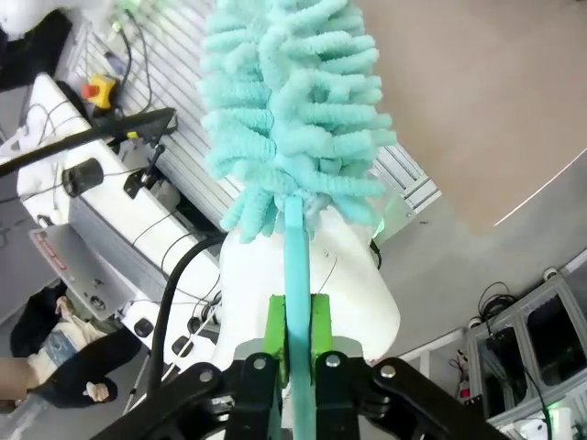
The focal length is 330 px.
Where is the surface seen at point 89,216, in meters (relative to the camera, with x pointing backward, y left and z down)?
(-0.883, 0.624, -0.029)

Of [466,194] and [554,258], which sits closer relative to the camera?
[466,194]

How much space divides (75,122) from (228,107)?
90.0cm

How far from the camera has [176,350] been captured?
1031mm

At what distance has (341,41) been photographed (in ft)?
0.329

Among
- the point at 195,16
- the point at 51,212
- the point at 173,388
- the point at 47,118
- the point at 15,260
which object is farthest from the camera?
the point at 15,260

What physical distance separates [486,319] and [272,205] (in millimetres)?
1764

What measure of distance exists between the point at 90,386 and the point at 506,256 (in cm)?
208.8

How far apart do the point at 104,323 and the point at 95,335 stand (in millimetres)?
77

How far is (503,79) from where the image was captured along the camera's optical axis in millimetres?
398

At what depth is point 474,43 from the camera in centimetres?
39.0

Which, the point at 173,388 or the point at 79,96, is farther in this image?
the point at 79,96

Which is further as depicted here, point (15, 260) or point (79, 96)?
point (15, 260)

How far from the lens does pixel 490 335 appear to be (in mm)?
1405

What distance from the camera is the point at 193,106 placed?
0.748 meters

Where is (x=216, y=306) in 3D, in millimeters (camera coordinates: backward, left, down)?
(-878, 210, 221)

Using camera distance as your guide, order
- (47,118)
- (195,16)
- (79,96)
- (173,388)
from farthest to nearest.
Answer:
1. (79,96)
2. (47,118)
3. (195,16)
4. (173,388)

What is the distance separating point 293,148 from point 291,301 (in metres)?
0.056

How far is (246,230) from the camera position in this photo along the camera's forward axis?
5.05 inches

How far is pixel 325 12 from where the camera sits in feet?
0.323

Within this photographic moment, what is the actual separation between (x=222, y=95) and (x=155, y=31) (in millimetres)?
792

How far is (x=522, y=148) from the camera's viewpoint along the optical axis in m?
0.431

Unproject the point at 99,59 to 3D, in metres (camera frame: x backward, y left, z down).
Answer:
(-0.761, 0.563, -0.485)
